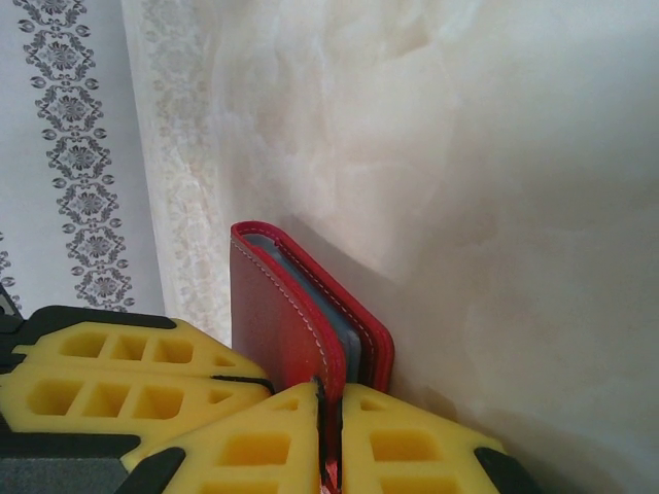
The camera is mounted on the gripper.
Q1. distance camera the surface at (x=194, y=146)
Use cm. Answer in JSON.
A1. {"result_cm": 23.5}

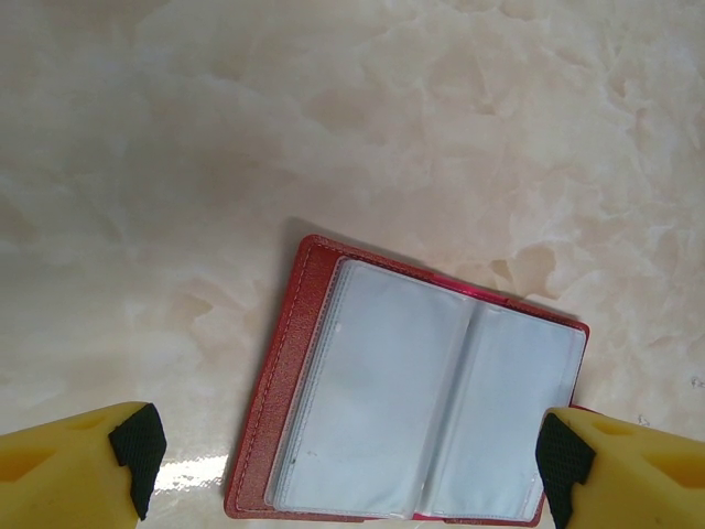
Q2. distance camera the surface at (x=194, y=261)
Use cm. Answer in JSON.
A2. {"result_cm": 14.6}

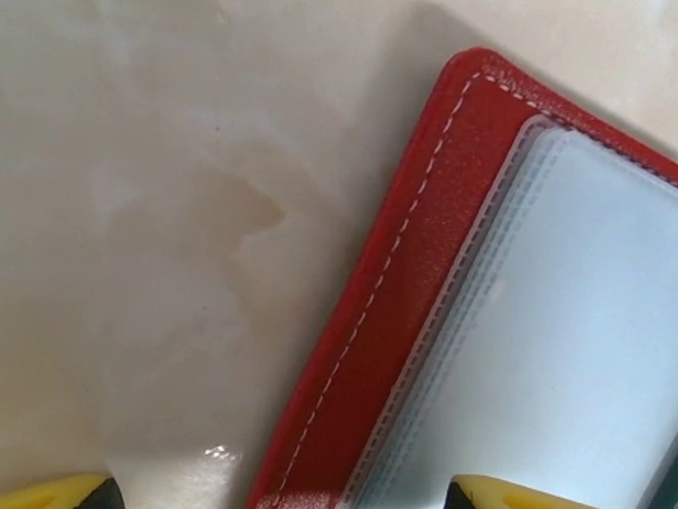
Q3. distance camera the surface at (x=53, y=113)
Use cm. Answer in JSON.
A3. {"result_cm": 7.3}

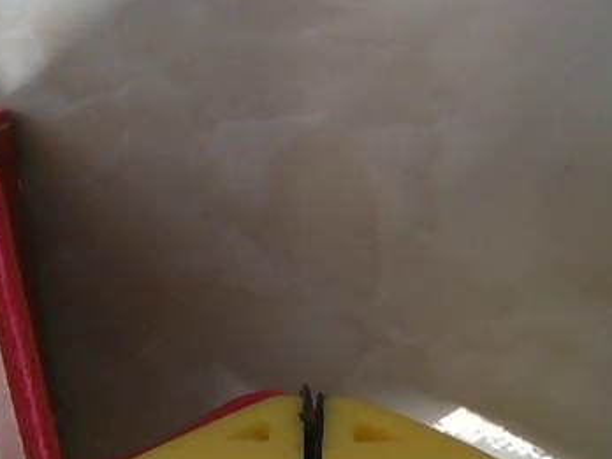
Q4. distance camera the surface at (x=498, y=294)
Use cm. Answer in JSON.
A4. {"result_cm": 9.5}

